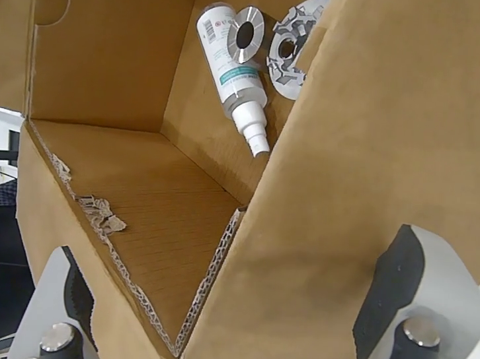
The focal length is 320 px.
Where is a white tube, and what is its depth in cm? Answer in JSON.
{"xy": [243, 99], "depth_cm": 27.1}
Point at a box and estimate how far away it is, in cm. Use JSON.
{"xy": [166, 228], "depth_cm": 24.3}
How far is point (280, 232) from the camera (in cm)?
11.2
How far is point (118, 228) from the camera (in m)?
0.22
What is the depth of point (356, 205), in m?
0.11
